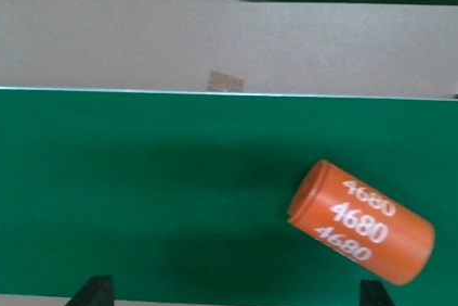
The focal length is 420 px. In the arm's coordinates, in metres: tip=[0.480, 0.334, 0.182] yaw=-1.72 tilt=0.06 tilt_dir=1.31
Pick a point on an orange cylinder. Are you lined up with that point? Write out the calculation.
Orange cylinder: pixel (361, 221)
Where the gripper would land: (260, 206)
Gap right in the picture ≈ 0.059 m
Gap up in the picture ≈ 0.005 m (measured parallel to the ground, though from here the point appears below the landing spot)
Picture right, in the arm's axes = (cos(yaw), sin(yaw)) = (cos(-1.72), sin(-1.72)) = (-0.149, -0.989)
Picture up, in the arm's axes = (-sin(yaw), cos(yaw)) = (0.989, -0.149)
Move = gap right × picture right + gap up × picture up = 0.059 × (-0.149, -0.989) + 0.005 × (0.989, -0.149) = (-0.004, -0.059) m
Goal = tip + move = (0.480, 0.334) + (-0.004, -0.059) = (0.476, 0.275) m
Length of the move = √((-0.004)² + (-0.059)²) = 0.059 m
Lined up (within 0.02 m)? 0.059 ≥ 0.02, so no
